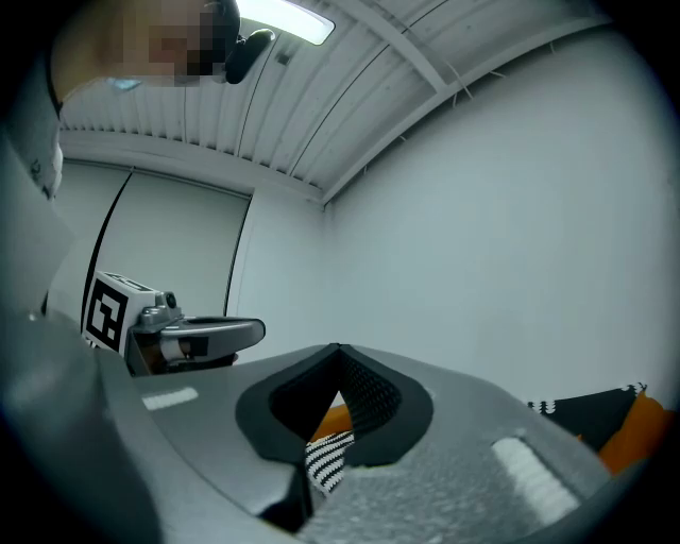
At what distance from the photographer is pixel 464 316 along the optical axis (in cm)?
71.2

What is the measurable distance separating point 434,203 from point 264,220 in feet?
5.46

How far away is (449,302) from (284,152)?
2.11 metres

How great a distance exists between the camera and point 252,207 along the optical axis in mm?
1623

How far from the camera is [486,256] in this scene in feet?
2.19

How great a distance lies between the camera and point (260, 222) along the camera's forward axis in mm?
1645

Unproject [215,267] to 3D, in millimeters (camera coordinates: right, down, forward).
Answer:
(-1293, -22, 1403)

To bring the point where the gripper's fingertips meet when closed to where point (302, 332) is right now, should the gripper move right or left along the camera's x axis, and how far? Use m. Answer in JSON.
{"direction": "left", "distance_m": 0.398}

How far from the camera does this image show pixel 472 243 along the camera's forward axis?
2.418ft

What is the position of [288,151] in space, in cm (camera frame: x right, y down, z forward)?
(-59.6, -134.0, 153.3)

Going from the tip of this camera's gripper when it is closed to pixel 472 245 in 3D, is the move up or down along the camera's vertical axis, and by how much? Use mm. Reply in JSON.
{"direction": "up", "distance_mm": 183}

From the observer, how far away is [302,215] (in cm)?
196.6

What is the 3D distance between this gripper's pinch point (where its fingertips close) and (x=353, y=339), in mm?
1389

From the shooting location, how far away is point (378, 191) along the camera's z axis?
56.49 inches

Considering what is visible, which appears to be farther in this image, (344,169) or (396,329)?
(344,169)

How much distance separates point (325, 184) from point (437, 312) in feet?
6.59

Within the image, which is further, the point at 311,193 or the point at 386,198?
the point at 311,193

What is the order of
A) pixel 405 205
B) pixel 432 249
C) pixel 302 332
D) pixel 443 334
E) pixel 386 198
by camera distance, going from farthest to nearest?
1. pixel 302 332
2. pixel 386 198
3. pixel 405 205
4. pixel 432 249
5. pixel 443 334

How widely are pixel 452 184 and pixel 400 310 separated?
36.63 inches

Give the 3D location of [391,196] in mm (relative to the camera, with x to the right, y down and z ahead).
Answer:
(442, -643, 1299)

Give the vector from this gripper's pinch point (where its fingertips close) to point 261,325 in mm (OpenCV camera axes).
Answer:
(-82, 10, 58)

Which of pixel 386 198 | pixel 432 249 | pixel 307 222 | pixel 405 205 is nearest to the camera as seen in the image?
pixel 432 249

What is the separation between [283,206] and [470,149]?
192.4cm

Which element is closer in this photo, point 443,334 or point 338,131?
point 443,334

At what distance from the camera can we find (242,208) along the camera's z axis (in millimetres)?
1676

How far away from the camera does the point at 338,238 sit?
1.85m

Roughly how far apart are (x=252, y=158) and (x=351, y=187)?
1.27 metres
